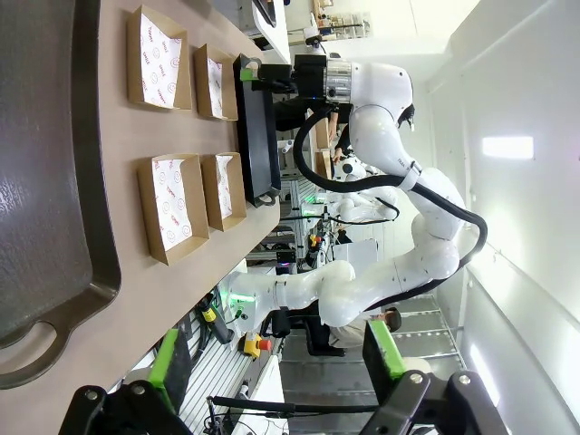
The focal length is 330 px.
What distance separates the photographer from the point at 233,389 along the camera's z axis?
3.268 ft

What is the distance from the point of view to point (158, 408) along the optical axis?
7.9 cm

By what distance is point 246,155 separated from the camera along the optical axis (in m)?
0.789

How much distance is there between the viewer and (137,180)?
1.349 feet

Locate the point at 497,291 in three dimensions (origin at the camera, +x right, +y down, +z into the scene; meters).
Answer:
(2.333, 0.735, 3.031)

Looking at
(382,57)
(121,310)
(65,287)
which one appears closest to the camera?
(65,287)

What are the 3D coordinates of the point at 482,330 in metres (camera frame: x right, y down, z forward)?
(2.445, 1.307, 3.398)

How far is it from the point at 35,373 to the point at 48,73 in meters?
0.286

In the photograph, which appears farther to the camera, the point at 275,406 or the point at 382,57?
the point at 382,57

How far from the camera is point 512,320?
2.646 m

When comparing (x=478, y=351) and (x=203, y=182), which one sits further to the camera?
(x=478, y=351)

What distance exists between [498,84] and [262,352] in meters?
3.190

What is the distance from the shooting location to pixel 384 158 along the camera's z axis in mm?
574

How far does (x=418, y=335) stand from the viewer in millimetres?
4659

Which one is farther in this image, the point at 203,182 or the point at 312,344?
the point at 312,344

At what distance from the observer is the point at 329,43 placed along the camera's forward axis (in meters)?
4.004

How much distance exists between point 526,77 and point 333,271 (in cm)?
258.4

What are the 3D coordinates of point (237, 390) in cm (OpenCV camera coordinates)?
(-15.8, 56.9, 102.5)

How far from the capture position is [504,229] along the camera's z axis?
286.4 cm

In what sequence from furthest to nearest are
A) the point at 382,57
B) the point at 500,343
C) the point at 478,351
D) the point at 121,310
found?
the point at 382,57 → the point at 478,351 → the point at 500,343 → the point at 121,310

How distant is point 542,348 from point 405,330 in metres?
2.801

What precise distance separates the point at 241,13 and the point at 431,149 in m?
4.261

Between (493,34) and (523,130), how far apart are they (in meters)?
1.023
